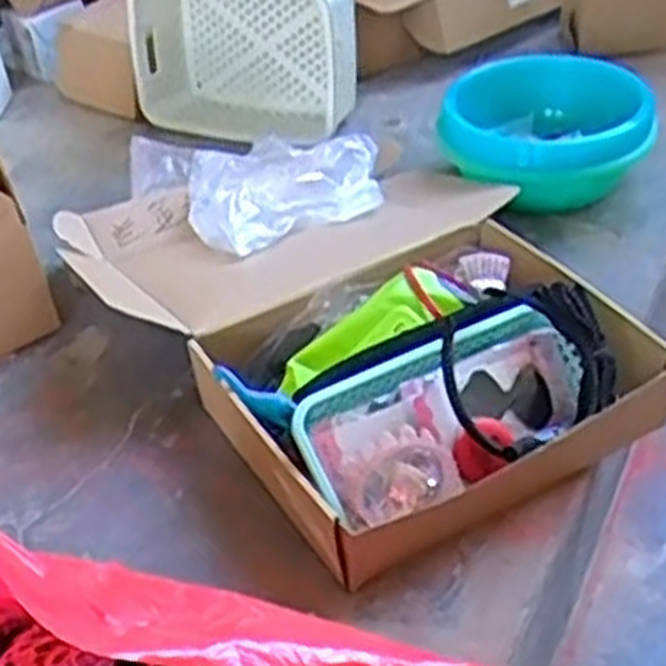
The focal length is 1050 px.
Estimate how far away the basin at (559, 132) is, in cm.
121.2
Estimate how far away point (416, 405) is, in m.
0.791
